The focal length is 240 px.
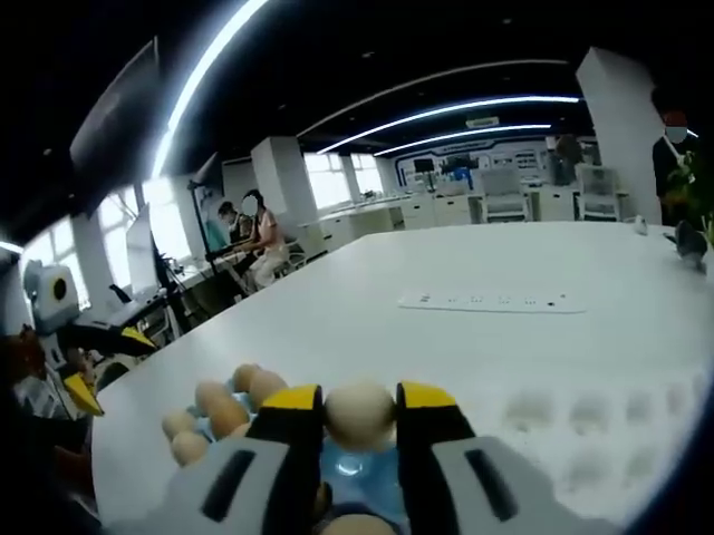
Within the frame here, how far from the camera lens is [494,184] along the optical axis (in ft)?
6.099

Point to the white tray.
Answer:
(591, 430)

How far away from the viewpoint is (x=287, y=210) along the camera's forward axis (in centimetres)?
390.0

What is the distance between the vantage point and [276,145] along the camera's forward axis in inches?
142.16

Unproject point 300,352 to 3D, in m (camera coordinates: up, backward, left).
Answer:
(-0.108, -0.309, 0.083)

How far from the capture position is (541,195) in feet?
5.472

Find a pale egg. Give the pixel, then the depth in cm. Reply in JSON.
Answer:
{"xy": [359, 412], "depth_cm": 9.0}

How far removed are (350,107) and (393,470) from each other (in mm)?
4371

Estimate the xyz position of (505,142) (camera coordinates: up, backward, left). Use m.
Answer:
(3.937, -5.066, -4.287)

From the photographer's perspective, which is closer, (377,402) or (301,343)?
(377,402)

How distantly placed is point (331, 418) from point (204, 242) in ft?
6.021

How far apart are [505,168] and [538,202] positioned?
48.4 cm

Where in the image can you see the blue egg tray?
[368,479]

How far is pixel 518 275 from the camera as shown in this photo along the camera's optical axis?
0.350m

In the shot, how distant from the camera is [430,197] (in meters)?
2.345

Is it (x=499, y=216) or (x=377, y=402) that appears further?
(x=499, y=216)

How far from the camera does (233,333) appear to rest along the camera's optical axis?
0.412 meters

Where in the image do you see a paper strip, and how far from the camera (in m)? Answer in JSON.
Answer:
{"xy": [491, 301], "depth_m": 0.306}

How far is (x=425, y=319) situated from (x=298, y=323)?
21.7 centimetres

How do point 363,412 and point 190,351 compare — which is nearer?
point 363,412

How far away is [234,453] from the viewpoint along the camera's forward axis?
0.153ft
